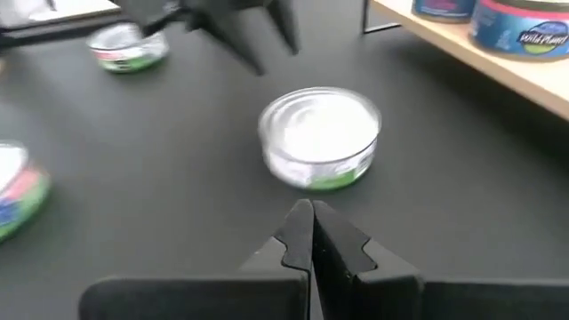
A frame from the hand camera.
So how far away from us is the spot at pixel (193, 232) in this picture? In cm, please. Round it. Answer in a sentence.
Measured from the camera, the spot at pixel (193, 232) is 19 cm away.
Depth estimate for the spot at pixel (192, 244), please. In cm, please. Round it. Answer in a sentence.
Relative to the camera, the spot at pixel (192, 244) sits at a depth of 19 cm.
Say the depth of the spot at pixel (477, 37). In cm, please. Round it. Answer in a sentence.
Seen from the camera, the spot at pixel (477, 37) lies at a depth of 24 cm.
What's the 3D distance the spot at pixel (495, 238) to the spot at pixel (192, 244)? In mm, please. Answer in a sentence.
The 3D distance between the spot at pixel (495, 238) and the spot at pixel (192, 244) comes to 189 mm.
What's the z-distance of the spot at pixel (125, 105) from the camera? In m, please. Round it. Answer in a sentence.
The spot at pixel (125, 105) appears at a camera distance of 0.31 m.
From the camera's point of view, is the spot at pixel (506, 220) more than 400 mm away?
Nope
